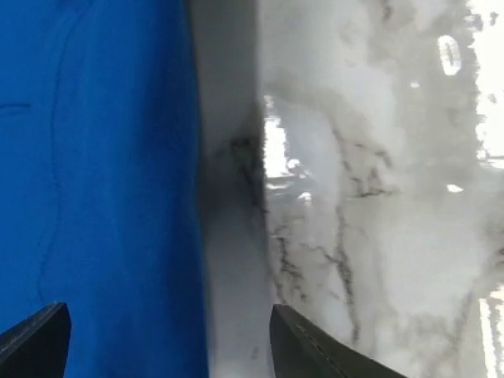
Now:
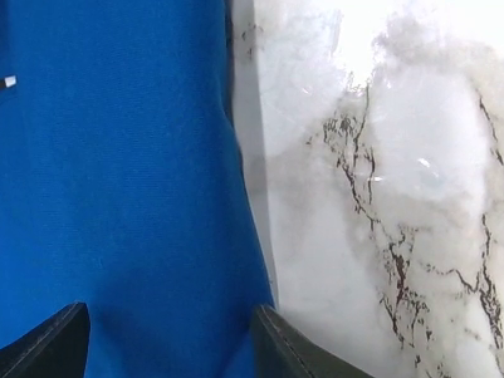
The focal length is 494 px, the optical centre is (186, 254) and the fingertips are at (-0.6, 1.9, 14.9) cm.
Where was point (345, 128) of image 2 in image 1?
[245, 145]
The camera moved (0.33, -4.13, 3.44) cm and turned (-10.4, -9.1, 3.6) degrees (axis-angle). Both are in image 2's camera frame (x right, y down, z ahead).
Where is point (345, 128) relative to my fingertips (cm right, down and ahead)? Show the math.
Match in image 1: (245, 145)
Lens distortion: small
Without the rotation = (245, 145) rotated by (10.4, 9.1, -3.6) degrees = (323, 34)
Parallax in y = 34 - 128 = -94 px
Pixels from centre = 34 - 254 = -220 px
Depth = (focal length · move down - pixels from centre · move ahead) / parallax = (494 · (-4.13) - (-220) · 3.44) / (-94) = (-2040.22 - (-756.8)) / (-94) = -1283.42 / (-94) = 13.7 cm
Right of the camera = (x - centre x) · depth / focal length = (345 - 186) · 13.7 / 494 = 4.4 cm
Down from the camera = (y - centre y) · depth / focal length = (128 - 254) · 13.7 / 494 = -3.5 cm
From the fingertips = (right, down, depth) - fingertips = (4.4, -3.5, 13.7) - (-0.6, 1.9, 14.9) = (5.0, -5.4, -1.2) cm
Between the fingers? no
